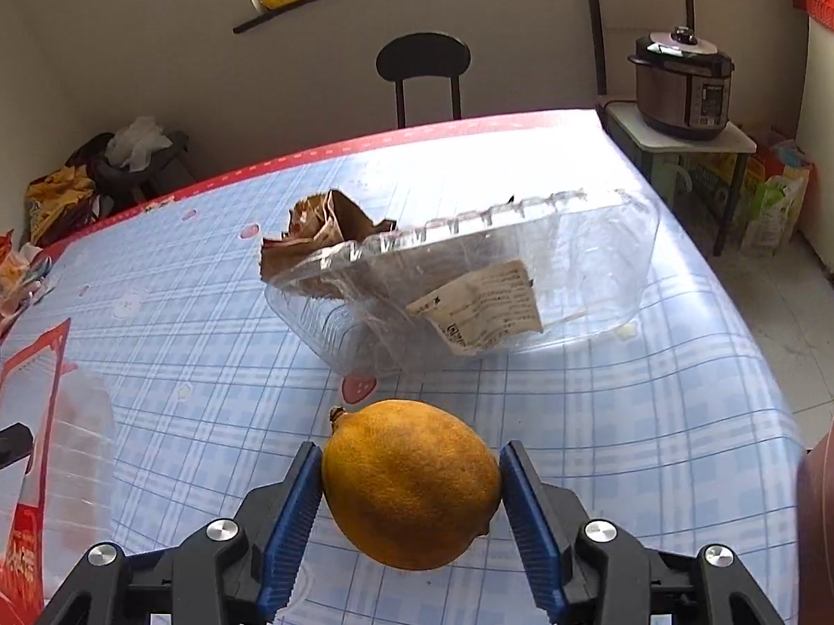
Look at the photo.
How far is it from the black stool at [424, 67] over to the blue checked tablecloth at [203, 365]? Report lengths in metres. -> They're about 0.844 metres apart.
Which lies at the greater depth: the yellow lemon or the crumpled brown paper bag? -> It's the crumpled brown paper bag.
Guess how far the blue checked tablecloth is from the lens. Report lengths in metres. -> Roughly 0.339 metres from the viewpoint.
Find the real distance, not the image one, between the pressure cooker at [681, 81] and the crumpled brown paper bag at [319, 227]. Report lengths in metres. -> Best guess: 1.032 metres.
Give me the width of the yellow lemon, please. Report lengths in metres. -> About 0.048 metres across.
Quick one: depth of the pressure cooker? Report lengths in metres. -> It's 0.718 metres away.
